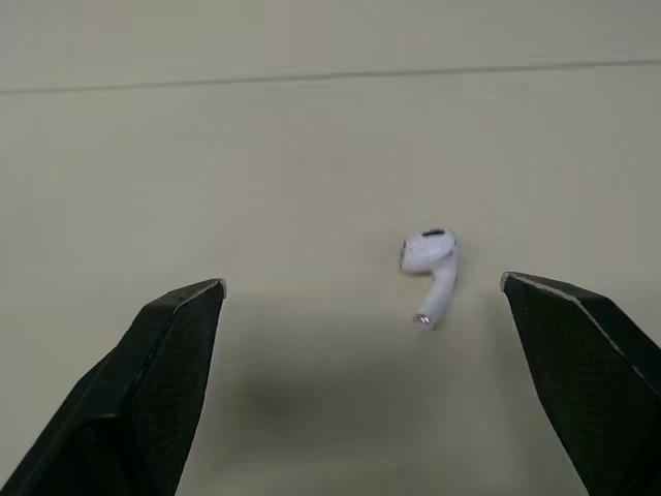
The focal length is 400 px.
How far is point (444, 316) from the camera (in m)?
0.113
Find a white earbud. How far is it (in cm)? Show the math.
Position in the image: (446, 273)
Opposite edges: (429, 228), (429, 329)
Span in pixels = 329 − 228 = 101 px
Real span ≈ 2.9 cm
Depth = focal length × real span ÷ span in pixels = 400 × 2.9 ÷ 101 = 11.5 cm
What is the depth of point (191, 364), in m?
0.078
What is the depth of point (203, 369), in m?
0.086
